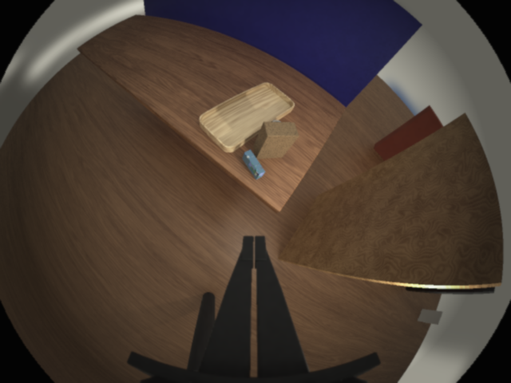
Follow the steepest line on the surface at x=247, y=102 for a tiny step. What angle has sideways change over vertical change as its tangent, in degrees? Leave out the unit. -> 90
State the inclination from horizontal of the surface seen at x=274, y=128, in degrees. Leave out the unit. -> 0
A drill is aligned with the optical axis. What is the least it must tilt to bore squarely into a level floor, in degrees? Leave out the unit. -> 20
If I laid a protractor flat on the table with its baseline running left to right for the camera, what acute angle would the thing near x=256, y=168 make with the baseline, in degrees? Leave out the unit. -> 57
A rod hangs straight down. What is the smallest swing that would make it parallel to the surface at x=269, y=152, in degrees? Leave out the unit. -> 0
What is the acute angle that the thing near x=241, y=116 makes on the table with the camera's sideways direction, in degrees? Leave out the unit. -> 45
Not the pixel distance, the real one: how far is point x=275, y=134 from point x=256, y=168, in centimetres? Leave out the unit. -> 10.1
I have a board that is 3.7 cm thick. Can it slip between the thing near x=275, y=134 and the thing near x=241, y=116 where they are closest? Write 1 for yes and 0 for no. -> 0
